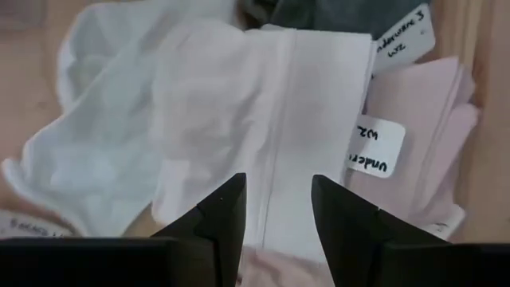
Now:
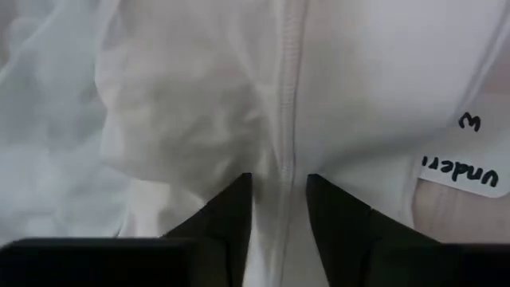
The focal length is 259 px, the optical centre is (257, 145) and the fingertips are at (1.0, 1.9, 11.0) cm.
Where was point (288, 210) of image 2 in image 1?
[269, 187]
